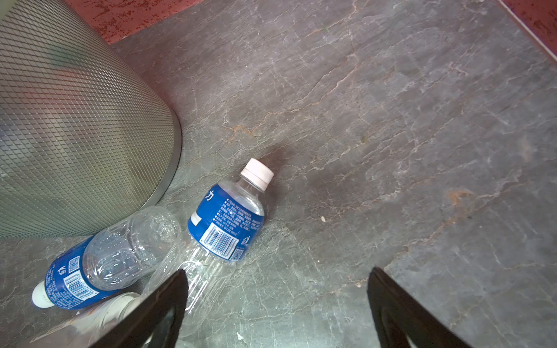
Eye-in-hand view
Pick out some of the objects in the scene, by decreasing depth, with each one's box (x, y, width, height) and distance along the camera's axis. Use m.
clear plastic bottle: [32, 206, 150, 103]; 0.192 m
clear plastic bottle: [18, 292, 122, 56]; 0.183 m
metal mesh trash can: [0, 0, 181, 237]; 0.181 m
clear plastic bottle: [142, 159, 132, 178]; 0.172 m

